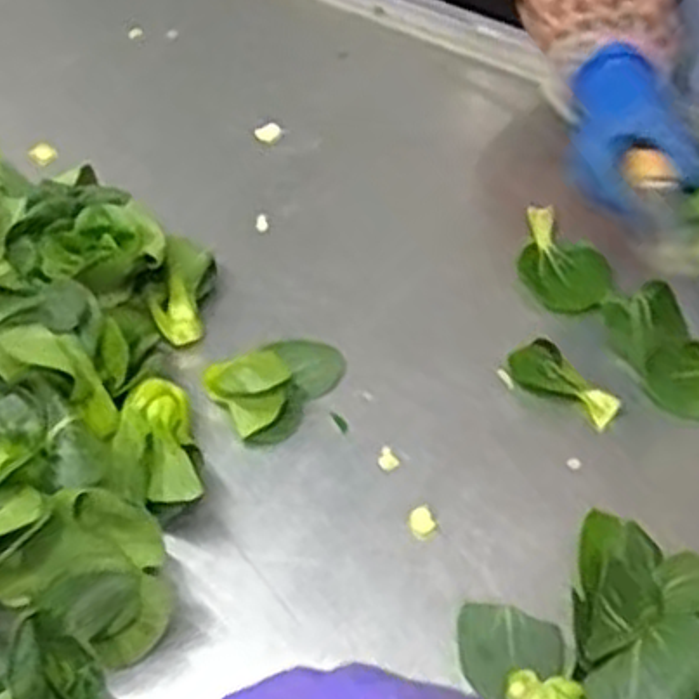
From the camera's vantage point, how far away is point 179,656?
630 millimetres

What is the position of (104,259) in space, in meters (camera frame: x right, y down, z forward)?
(-0.157, -0.058, 0.744)

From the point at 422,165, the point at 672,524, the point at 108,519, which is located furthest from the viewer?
the point at 422,165

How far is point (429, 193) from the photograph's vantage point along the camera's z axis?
898 millimetres

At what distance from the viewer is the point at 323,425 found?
2.374 ft

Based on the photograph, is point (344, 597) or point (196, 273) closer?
point (344, 597)

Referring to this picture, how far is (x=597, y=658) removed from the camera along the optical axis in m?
0.585

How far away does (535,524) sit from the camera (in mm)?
673

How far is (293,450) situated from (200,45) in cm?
44.0

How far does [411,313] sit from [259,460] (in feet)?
0.510

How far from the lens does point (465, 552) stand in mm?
661

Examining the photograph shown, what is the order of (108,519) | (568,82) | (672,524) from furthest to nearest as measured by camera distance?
(568,82) > (672,524) > (108,519)

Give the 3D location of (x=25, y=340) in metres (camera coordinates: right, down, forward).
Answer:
(-0.184, -0.005, 0.654)

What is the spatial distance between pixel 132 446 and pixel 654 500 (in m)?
0.305

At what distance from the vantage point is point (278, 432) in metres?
0.718

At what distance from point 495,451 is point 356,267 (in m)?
0.186

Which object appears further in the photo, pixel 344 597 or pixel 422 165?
pixel 422 165

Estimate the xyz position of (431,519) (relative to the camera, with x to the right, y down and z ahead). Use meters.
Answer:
(0.047, 0.098, 0.676)

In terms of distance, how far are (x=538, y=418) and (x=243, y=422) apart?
18.1 cm

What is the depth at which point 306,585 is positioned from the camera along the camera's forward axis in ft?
2.163

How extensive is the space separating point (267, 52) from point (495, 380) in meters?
0.408

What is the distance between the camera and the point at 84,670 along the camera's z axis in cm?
58.4
